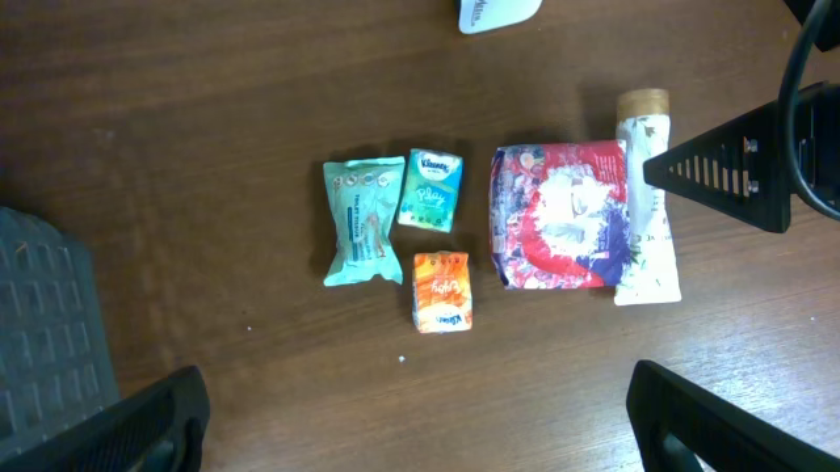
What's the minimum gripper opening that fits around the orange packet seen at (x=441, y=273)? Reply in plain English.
The physical width of the orange packet seen at (x=441, y=273) comes out to 54 mm.
